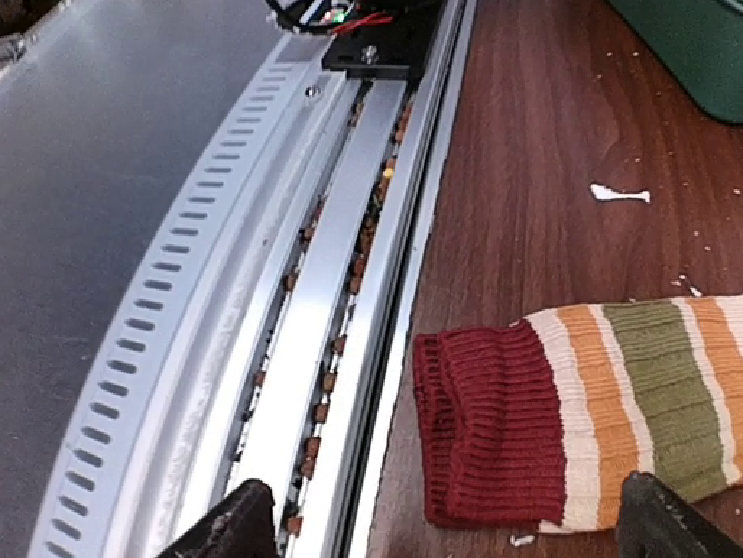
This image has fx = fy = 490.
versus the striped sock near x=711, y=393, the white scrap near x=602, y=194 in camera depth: farther
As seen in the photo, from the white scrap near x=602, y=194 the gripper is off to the left.
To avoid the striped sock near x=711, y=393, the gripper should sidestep left.
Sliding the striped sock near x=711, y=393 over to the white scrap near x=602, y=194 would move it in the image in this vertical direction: up.
